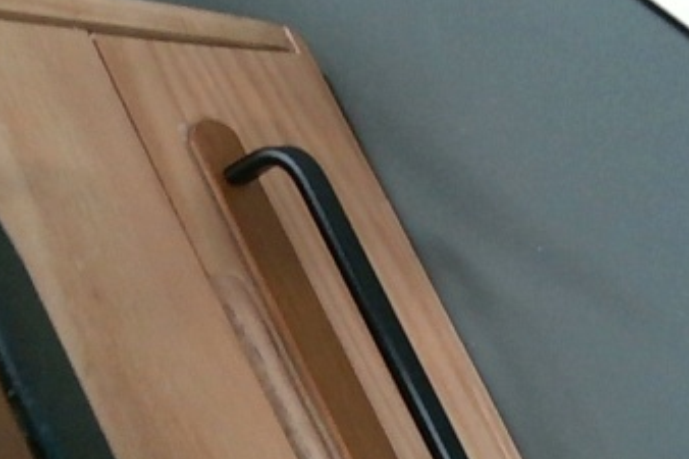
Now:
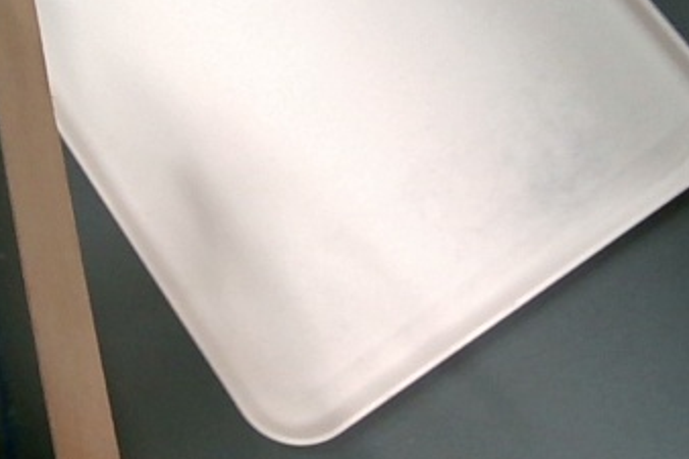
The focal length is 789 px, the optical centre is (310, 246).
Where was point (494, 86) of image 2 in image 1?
out of view
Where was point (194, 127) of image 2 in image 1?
out of view
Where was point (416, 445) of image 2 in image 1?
out of view
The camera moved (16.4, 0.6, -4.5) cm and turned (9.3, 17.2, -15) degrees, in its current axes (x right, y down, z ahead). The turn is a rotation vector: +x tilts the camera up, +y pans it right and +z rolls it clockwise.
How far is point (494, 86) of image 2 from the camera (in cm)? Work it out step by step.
Same point in image 1: out of view, so can't triangulate
Depth: about 38.9 cm
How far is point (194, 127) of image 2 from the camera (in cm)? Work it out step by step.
Same point in image 1: out of view, so can't triangulate
Depth: about 41.8 cm
